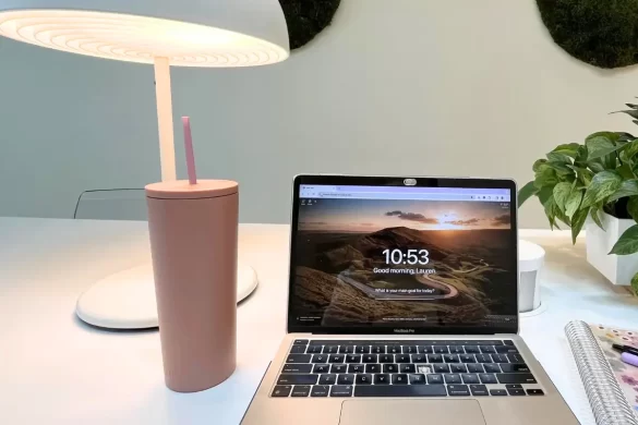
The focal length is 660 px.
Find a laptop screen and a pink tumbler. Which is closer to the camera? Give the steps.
Laptop screen: at (405, 257), depth ≈ 84.9 cm
Pink tumbler: at (194, 278), depth ≈ 69.0 cm
Comparison: 69.0 < 84.9
Closer: pink tumbler
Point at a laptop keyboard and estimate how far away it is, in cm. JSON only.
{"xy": [404, 369], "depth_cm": 73.0}
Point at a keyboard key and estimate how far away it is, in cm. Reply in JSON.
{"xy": [400, 390], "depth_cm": 69.4}
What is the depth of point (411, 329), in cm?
81.8
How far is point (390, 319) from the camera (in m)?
0.824
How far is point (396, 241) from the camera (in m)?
0.853
